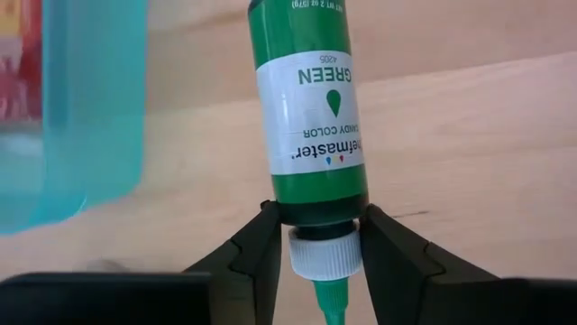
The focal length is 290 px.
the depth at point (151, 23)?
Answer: 6.8 inches.
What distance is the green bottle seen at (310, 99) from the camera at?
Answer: 3.4 inches.
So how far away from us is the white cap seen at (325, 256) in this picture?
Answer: 3.6 inches.
